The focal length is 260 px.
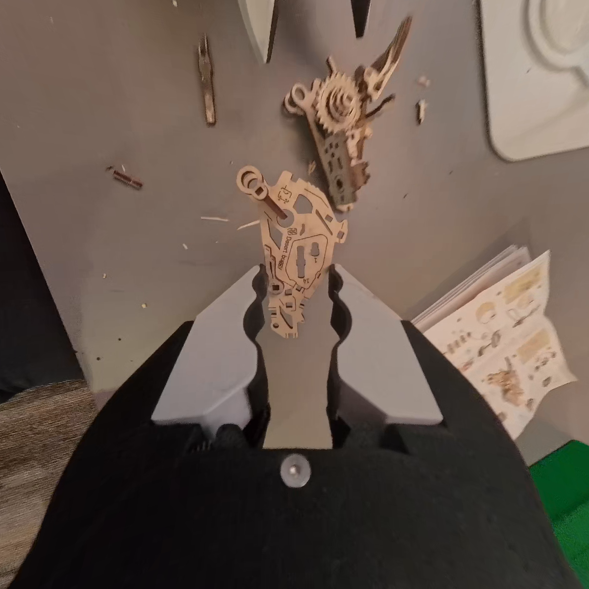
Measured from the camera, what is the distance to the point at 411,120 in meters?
0.222

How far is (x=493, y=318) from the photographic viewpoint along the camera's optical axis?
0.246m

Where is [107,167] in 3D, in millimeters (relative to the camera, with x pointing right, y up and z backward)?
(-135, 92, -188)

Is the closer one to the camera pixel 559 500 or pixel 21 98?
pixel 21 98

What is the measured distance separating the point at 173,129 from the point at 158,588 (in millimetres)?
236

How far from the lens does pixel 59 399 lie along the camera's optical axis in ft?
2.732

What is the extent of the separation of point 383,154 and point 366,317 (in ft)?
0.622

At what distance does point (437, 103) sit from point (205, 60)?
0.194 meters

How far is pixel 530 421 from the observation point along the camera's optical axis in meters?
0.296

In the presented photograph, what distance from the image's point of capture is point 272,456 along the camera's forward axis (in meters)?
0.052

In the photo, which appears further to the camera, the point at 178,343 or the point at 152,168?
the point at 152,168

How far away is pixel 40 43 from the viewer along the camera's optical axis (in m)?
0.171

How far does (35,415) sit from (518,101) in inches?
51.31

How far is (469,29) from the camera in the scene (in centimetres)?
21.8

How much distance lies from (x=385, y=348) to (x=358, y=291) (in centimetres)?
3.3

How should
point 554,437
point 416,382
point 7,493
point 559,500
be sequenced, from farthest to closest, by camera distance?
point 7,493, point 554,437, point 559,500, point 416,382

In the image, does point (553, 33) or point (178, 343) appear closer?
point (178, 343)

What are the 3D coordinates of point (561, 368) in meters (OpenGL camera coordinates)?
(0.301, -0.083, -0.287)

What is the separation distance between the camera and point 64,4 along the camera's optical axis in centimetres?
17.0

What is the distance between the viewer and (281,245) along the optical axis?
0.147 meters

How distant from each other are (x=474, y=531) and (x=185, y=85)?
265 mm

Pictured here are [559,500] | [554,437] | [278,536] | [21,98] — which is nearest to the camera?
[278,536]

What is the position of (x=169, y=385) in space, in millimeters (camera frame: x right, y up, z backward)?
(-34, -24, -70)
